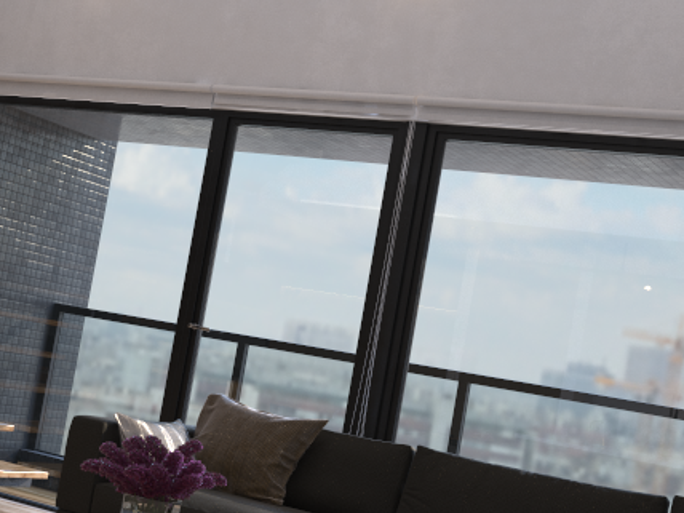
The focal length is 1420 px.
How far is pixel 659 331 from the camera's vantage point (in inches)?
226

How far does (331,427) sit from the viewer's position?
20.6ft

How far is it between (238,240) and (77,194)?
981 mm

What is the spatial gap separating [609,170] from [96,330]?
2572 mm

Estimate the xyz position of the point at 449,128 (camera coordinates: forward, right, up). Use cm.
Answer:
(622, 46, 55)

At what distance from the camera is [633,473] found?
18.7ft

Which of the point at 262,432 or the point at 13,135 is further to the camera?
the point at 13,135

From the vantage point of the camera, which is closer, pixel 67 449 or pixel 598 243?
pixel 67 449

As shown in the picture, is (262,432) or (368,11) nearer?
(262,432)

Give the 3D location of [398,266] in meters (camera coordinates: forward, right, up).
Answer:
(6.20, 0.24, -0.04)

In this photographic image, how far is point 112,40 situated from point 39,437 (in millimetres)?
2018

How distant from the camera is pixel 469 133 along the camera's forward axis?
6.17 m

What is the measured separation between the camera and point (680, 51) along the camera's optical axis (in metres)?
5.79

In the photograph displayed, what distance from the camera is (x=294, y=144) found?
658 centimetres

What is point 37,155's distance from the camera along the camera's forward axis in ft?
23.7

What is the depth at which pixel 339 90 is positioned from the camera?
6422 mm

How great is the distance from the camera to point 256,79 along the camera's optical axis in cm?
662

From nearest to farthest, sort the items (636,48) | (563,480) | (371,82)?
(563,480) → (636,48) → (371,82)

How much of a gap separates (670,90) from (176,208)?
2343mm

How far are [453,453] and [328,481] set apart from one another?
685 millimetres

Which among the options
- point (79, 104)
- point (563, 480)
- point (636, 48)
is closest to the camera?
point (563, 480)

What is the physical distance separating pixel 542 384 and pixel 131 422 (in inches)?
67.4

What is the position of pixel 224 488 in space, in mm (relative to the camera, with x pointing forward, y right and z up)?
(5563, -462, -912)
